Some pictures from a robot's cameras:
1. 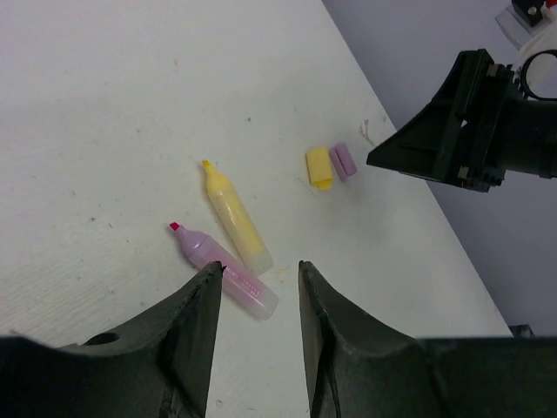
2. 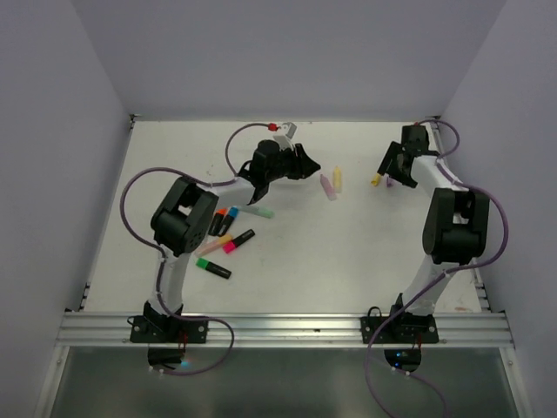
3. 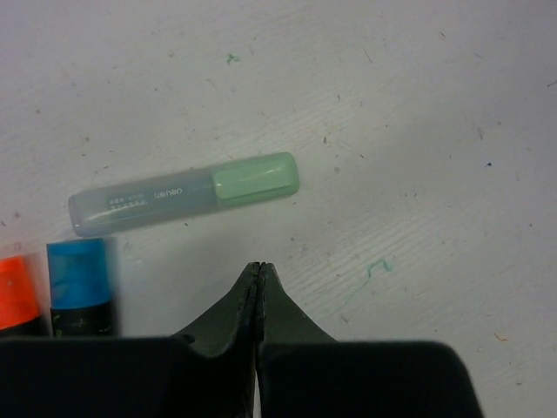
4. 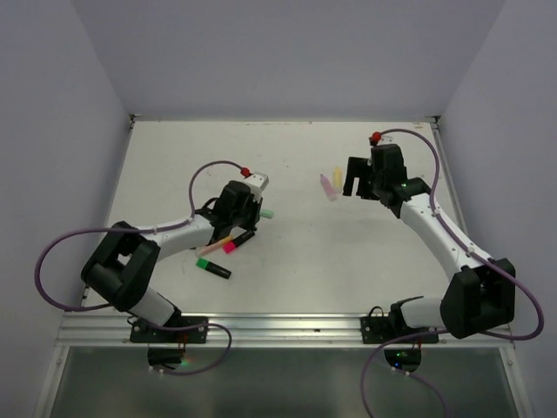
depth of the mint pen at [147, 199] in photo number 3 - 18 cm
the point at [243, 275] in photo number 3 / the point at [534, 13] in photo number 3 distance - 25 cm
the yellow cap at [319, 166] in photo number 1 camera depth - 36 cm
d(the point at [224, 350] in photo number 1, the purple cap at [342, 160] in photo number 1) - 24 cm
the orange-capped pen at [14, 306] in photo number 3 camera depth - 16 cm
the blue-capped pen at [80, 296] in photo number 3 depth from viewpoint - 16 cm
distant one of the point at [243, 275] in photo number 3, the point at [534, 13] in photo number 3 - the point at [534, 13] in photo number 3
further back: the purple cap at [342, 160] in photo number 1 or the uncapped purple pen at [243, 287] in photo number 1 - the purple cap
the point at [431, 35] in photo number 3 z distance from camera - 21 cm
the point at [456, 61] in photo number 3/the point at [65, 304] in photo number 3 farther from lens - the point at [456, 61] in photo number 3
